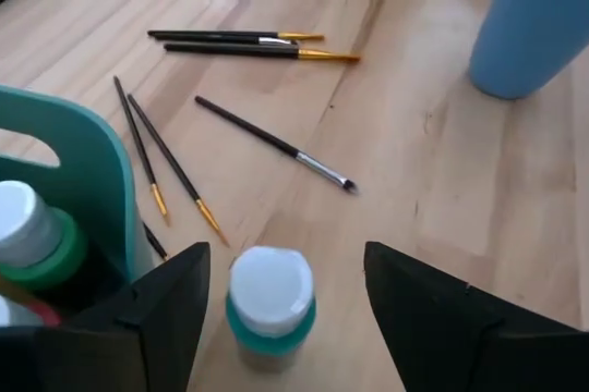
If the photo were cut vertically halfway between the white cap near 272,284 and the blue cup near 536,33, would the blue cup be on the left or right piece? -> right
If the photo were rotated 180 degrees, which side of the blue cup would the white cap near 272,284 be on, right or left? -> right
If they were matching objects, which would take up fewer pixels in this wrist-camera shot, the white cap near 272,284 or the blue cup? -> the blue cup
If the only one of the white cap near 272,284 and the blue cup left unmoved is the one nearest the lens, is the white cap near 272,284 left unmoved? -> yes
